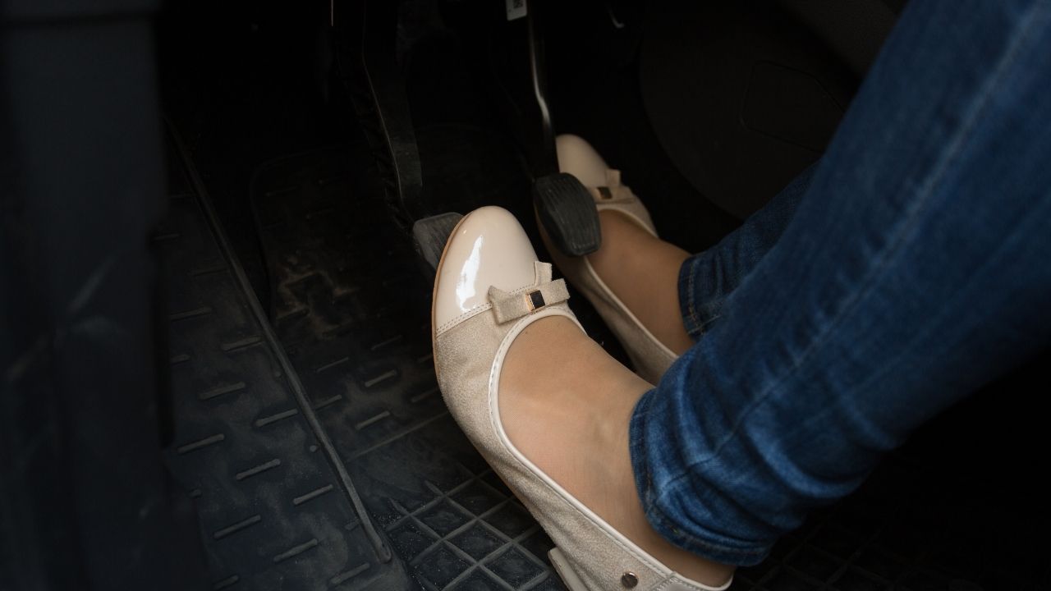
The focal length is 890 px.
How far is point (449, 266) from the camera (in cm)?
44.0
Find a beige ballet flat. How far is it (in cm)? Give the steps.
Position in the image: (584, 270)
Edge pixels: (575, 135), (646, 380)
Size in the image = sqrt((646 - 575)^2 + (380 - 135)^2) = 255 px
Physical size: about 15.5 cm
Depth = focal length * physical size / size in the image = 890 * 15.5 / 255 = 54.1 cm
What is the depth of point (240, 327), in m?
0.436
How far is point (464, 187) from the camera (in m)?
0.601
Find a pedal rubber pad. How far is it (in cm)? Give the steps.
Position in the image: (567, 213)
Edge pixels: (547, 176), (589, 253)
Size in the image = sqrt((589 - 547)^2 + (253 - 176)^2) = 88 px
Physical size: about 5.1 cm
Depth = focal length * physical size / size in the image = 890 * 5.1 / 88 = 51.6 cm
